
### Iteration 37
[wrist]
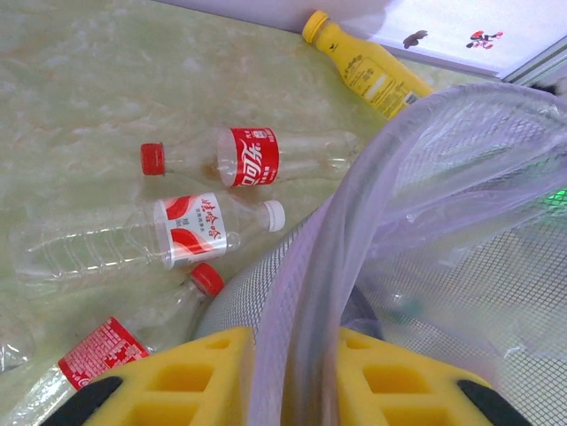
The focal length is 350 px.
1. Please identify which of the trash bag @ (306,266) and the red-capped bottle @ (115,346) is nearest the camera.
trash bag

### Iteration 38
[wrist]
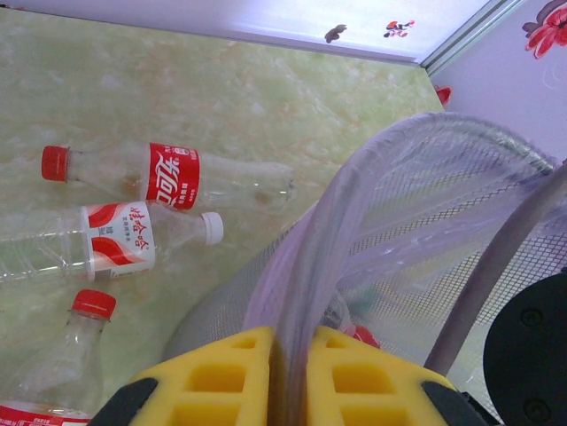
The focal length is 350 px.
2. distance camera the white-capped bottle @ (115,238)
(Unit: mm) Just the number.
275
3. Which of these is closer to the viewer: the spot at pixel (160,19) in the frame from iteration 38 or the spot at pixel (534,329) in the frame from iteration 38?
spot at pixel (534,329) in the frame from iteration 38
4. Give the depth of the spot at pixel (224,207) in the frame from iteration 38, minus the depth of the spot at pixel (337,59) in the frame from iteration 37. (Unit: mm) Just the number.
-90

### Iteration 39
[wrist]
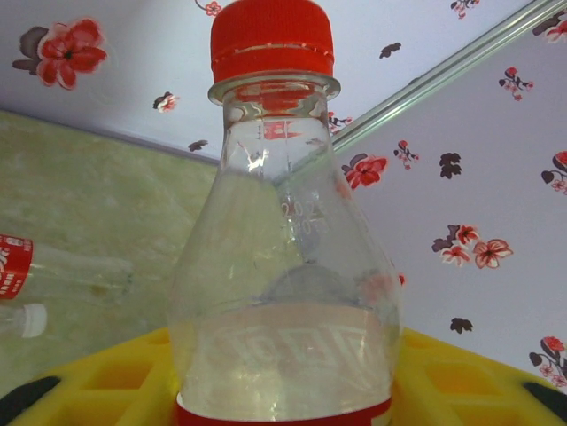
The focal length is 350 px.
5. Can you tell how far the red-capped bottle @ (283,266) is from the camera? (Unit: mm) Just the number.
70
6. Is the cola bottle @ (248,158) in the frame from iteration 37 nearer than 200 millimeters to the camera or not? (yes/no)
no
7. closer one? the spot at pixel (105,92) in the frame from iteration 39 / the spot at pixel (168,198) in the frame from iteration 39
spot at pixel (105,92) in the frame from iteration 39
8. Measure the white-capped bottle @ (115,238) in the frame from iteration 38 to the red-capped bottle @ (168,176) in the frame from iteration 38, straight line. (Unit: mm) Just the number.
75
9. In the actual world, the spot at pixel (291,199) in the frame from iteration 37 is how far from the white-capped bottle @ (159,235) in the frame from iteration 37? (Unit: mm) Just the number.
176
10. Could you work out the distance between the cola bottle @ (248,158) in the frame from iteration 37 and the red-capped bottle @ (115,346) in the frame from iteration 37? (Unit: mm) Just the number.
198
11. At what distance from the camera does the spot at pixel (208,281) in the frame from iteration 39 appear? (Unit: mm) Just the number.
72
